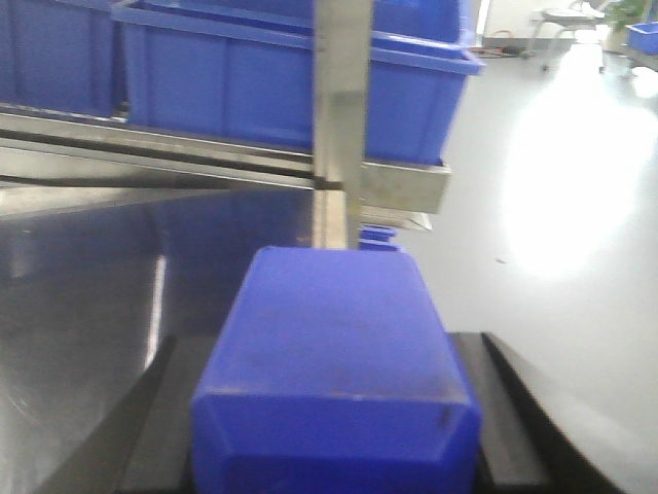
Q1. How far does the point at (286, 460) lie from the point of view of this shot?
A1. 0.067 m.

Q2. I want to know how far the point at (396, 73) is from the camera.
A2. 0.681 m.

Q3. Depth reading at the point at (211, 44)?
A3. 0.667 m.

Q4. What depth would a depth sensor at the camera report for the point at (20, 248)?
A4. 0.534 m.

